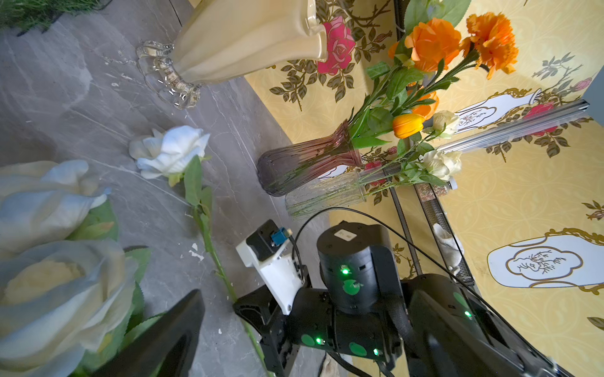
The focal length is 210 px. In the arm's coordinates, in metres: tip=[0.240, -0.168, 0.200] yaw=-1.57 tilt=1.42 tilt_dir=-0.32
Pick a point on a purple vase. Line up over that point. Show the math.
Purple vase: at (290, 165)
Going straight down, the gripper lands at: (72, 338)
Offset right in the image ≈ 0.167 m
Offset up in the image ≈ 0.304 m
Image right, in the arm's axes = (cos(yaw), sin(yaw)) = (cos(-1.57), sin(-1.57)) = (0.001, -1.000)
Image up, in the arm's axes = (-sin(yaw), cos(yaw)) = (1.000, 0.001)
Move = offset right · image right + offset up · image up = 0.167 · (0.001, -1.000) + 0.304 · (1.000, 0.001) = (0.304, -0.167) m
Goal = tip + move = (0.240, -0.168) + (0.304, -0.167) = (0.544, -0.335) m
Distance to move = √(0.304² + (-0.167)²) = 0.347 m
Lined up before moving (within 0.02 m)? 0.347 ≥ 0.02, so no
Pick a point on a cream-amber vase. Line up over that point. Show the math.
Cream-amber vase: at (237, 35)
Going straight down, the gripper lands at: (72, 338)
Offset right in the image ≈ -0.065 m (measured in the arm's xy plane; from this camera angle, the point appears right of the landing spot)
Offset up in the image ≈ 0.251 m
Image right, in the arm's axes = (cos(yaw), sin(yaw)) = (cos(-1.57), sin(-1.57)) = (0.001, -1.000)
Image up, in the arm's axes = (-sin(yaw), cos(yaw)) = (1.000, 0.001)
Move = offset right · image right + offset up · image up = -0.065 · (0.001, -1.000) + 0.251 · (1.000, 0.001) = (0.251, 0.065) m
Goal = tip + move = (0.240, -0.168) + (0.251, 0.065) = (0.491, -0.103) m
Distance to move = √(0.251² + 0.065²) = 0.259 m
Lined up before moving (within 0.02 m)? 0.259 ≥ 0.02, so no
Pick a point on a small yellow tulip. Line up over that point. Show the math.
Small yellow tulip: at (407, 123)
Going straight down, the gripper lands at: (72, 338)
Offset right in the image ≈ 0.139 m
Offset up in the image ≈ 0.257 m
Image right, in the arm's axes = (cos(yaw), sin(yaw)) = (cos(-1.57), sin(-1.57)) = (0.001, -1.000)
Image up, in the arm's axes = (-sin(yaw), cos(yaw)) = (1.000, 0.001)
Move = offset right · image right + offset up · image up = 0.139 · (0.001, -1.000) + 0.257 · (1.000, 0.001) = (0.257, -0.139) m
Goal = tip + move = (0.240, -0.168) + (0.257, -0.139) = (0.497, -0.307) m
Distance to move = √(0.257² + (-0.139)²) = 0.292 m
Lined up before moving (within 0.02 m)? 0.292 ≥ 0.02, so no
